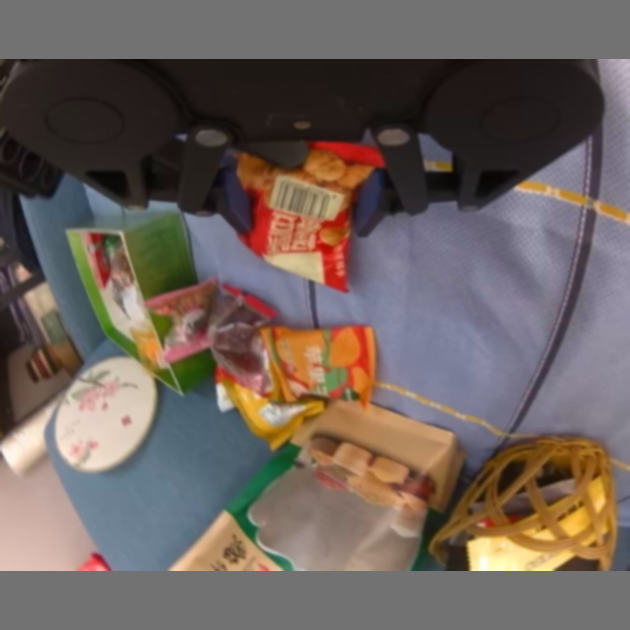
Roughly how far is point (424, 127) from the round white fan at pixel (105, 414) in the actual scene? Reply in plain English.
Estimated: 47.7 centimetres.
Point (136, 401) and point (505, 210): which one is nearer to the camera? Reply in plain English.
Point (505, 210), it seems.
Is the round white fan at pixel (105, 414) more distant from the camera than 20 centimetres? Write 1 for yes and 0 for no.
1
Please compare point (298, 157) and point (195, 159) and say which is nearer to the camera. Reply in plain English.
Looks like point (195, 159).
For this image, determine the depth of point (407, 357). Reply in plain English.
Its depth is about 19.9 centimetres.
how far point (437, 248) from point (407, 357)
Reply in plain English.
It's about 8.0 centimetres.
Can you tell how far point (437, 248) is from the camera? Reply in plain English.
I'd estimate 14.8 centimetres.
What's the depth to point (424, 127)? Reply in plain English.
I'd estimate 5.4 centimetres.
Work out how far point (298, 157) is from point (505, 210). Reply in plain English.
About 9.7 centimetres.
